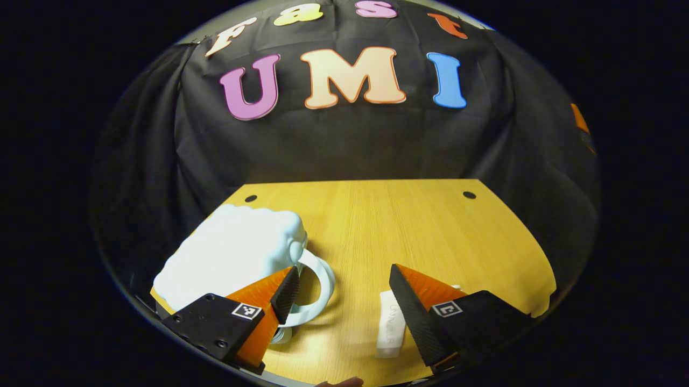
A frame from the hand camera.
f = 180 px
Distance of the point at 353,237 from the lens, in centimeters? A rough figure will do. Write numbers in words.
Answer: forty centimetres
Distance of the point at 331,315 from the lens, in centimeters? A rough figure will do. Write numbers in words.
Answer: twenty-three centimetres
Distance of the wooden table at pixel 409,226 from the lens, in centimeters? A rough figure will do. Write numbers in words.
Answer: forty-one centimetres
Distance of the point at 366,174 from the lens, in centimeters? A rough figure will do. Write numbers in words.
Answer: sixty-seven centimetres
